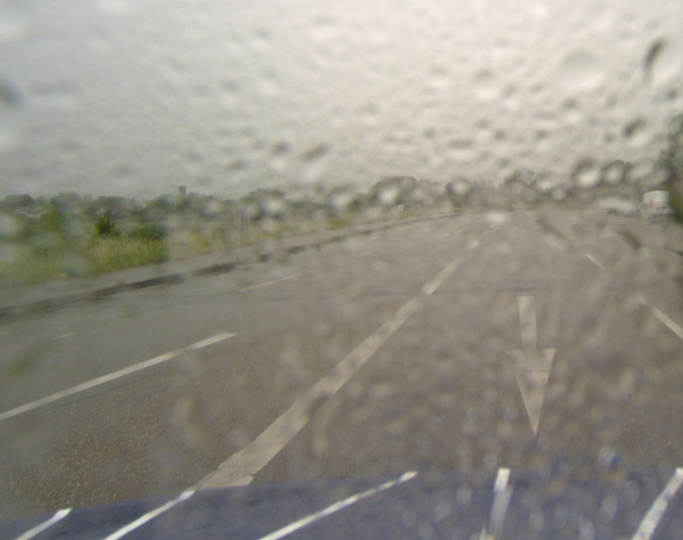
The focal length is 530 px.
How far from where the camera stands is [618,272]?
1005 cm

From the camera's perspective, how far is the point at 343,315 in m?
8.54

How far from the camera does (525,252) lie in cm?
1508

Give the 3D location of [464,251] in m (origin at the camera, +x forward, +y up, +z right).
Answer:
(16.21, 0.51, 3.88)

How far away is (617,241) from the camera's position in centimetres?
1609

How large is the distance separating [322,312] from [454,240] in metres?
13.4

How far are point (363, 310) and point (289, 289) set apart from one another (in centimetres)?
342

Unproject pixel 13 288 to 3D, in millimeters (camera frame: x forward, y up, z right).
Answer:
(13933, -253, -6463)

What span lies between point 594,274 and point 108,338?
841cm

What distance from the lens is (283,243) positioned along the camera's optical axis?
76.3ft

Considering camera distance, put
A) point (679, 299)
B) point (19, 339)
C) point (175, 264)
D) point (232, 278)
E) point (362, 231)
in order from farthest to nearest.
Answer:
point (362, 231) > point (175, 264) > point (232, 278) > point (19, 339) > point (679, 299)

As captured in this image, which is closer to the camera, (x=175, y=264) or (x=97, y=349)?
(x=97, y=349)

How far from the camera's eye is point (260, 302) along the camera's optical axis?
35.1 feet

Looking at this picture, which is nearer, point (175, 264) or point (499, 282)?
point (499, 282)

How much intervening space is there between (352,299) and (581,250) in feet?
27.8

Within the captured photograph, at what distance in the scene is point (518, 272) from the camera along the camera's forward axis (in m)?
11.2

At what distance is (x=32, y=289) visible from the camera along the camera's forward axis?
14.2m

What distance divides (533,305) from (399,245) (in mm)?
12939

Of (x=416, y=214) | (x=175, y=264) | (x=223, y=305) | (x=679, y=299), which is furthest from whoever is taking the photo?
(x=416, y=214)

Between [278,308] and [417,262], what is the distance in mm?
5860

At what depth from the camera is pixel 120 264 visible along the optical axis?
16866mm

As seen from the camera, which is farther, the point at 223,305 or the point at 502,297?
the point at 223,305

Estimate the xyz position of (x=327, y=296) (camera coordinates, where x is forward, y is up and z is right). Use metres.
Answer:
(10.34, -0.48, -0.11)
